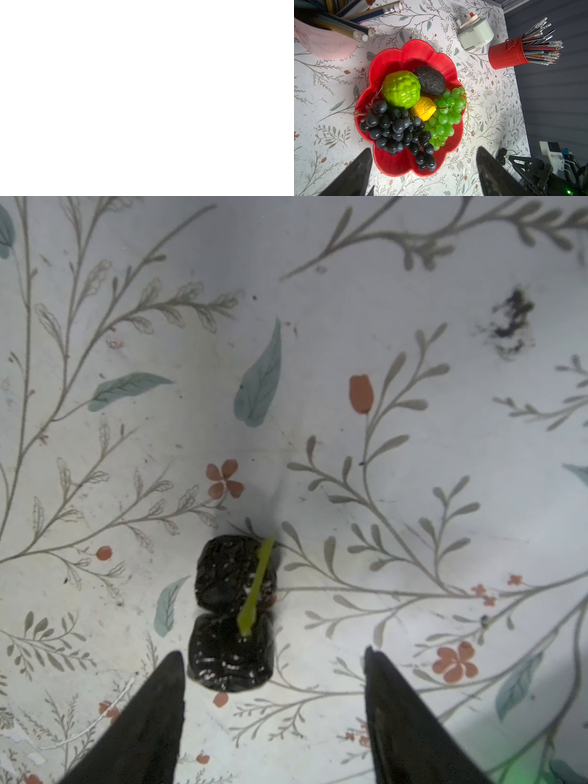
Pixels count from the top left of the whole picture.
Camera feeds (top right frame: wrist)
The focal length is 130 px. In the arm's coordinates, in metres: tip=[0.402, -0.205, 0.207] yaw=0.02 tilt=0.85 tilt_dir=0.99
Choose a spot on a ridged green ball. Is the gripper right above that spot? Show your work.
Ridged green ball: pixel (400, 89)
Where the gripper would land: (378, 131)
Offset right in the image ≈ 0.033 m
Offset up in the image ≈ 0.061 m
Image right, in the arm's axes = (cos(yaw), sin(yaw)) = (cos(0.02), sin(0.02)) = (1.000, 0.020)
Image up, in the arm's axes = (-sin(yaw), cos(yaw)) = (-0.020, 1.000)
Move = offset right * image right + offset up * image up = 0.033 * (1.000, 0.020) + 0.061 * (-0.020, 1.000) = (0.032, 0.062) m
New position = tip + move = (0.402, -0.205) + (0.032, 0.062) = (0.434, -0.143) m
Distance to move = sqrt(0.032^2 + 0.062^2) = 0.070 m
Lined up (within 0.02 m)? 0.070 >= 0.02, so no
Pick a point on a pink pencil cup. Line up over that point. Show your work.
Pink pencil cup: pixel (322, 43)
Where the gripper would land: (378, 131)
Offset right in the image ≈ -0.078 m
Offset up in the image ≈ 0.108 m
Image right, in the arm's axes = (cos(yaw), sin(yaw)) = (cos(0.02), sin(0.02)) = (1.000, 0.020)
Image up, in the arm's axes = (-sin(yaw), cos(yaw)) = (-0.020, 1.000)
Move = offset right * image right + offset up * image up = -0.078 * (1.000, 0.020) + 0.108 * (-0.020, 1.000) = (-0.080, 0.106) m
New position = tip + move = (0.402, -0.205) + (-0.080, 0.106) = (0.322, -0.099) m
Distance to move = sqrt((-0.080)^2 + 0.106^2) = 0.133 m
Already lined up (within 0.02 m)? 0.133 >= 0.02, so no
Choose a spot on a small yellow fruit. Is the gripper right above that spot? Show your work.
Small yellow fruit: pixel (422, 108)
Where the gripper would land: (378, 131)
Offset right in the image ≈ 0.091 m
Offset up in the image ≈ 0.032 m
Image right, in the arm's axes = (cos(yaw), sin(yaw)) = (cos(0.02), sin(0.02)) = (1.000, 0.020)
Image up, in the arm's axes = (-sin(yaw), cos(yaw)) = (-0.020, 1.000)
Move = offset right * image right + offset up * image up = 0.091 * (1.000, 0.020) + 0.032 * (-0.020, 1.000) = (0.090, 0.034) m
New position = tip + move = (0.402, -0.205) + (0.090, 0.034) = (0.492, -0.171) m
Distance to move = sqrt(0.090^2 + 0.034^2) = 0.096 m
Lined up (within 0.02 m)? 0.096 >= 0.02, so no
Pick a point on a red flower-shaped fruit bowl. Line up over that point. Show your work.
Red flower-shaped fruit bowl: pixel (412, 50)
Where the gripper would land: (378, 131)
Offset right in the image ≈ 0.072 m
Offset up in the image ≈ 0.148 m
Image right, in the arm's axes = (cos(yaw), sin(yaw)) = (cos(0.02), sin(0.02)) = (1.000, 0.020)
Image up, in the arm's axes = (-sin(yaw), cos(yaw)) = (-0.020, 1.000)
Move = offset right * image right + offset up * image up = 0.072 * (1.000, 0.020) + 0.148 * (-0.020, 1.000) = (0.069, 0.149) m
New position = tip + move = (0.402, -0.205) + (0.069, 0.149) = (0.471, -0.056) m
Distance to move = sqrt(0.069^2 + 0.149^2) = 0.164 m
Already lined up (within 0.02 m)? 0.164 >= 0.02, so no
